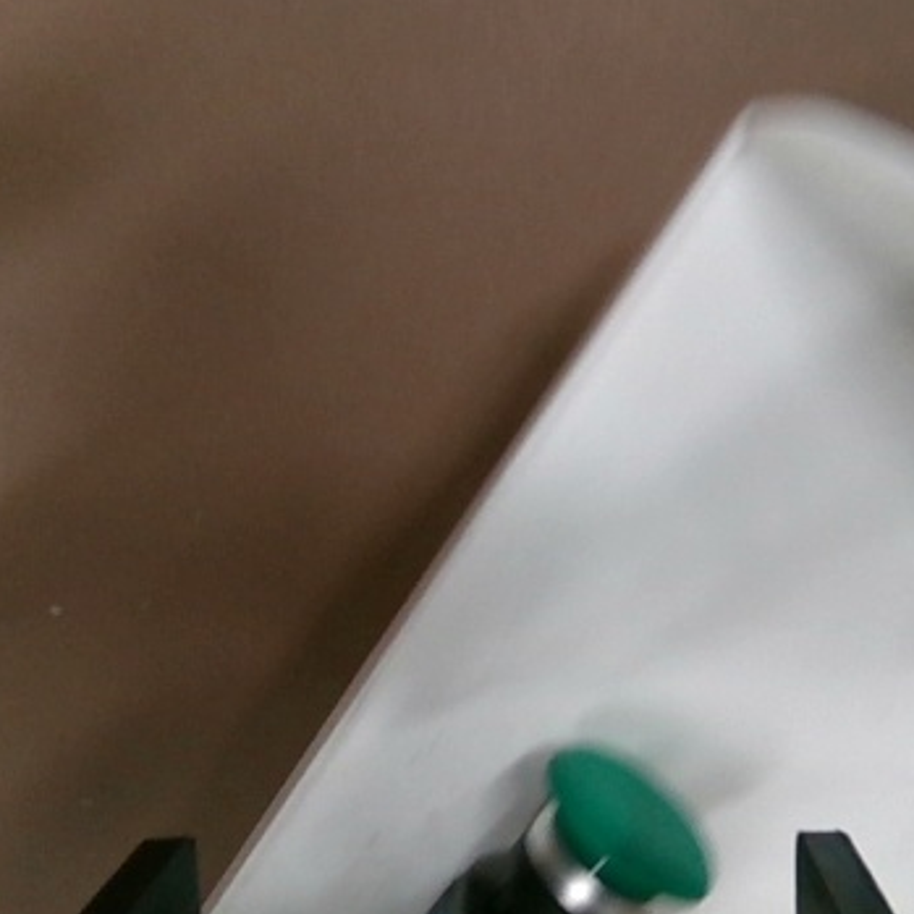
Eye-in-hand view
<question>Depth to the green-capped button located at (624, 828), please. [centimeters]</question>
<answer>18.7</answer>
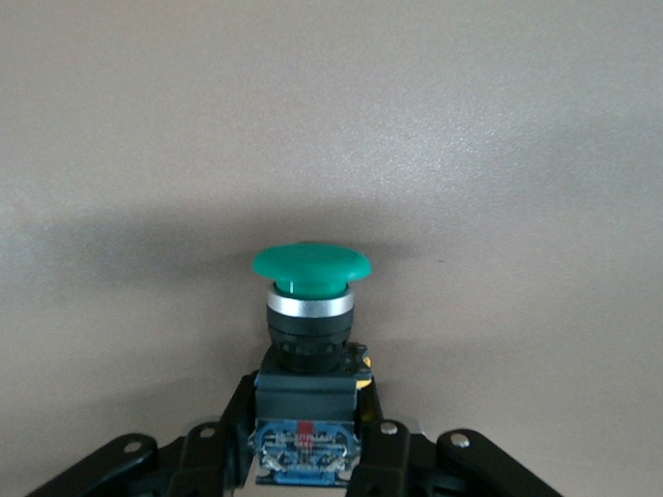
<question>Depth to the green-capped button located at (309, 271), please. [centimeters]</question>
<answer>13.0</answer>
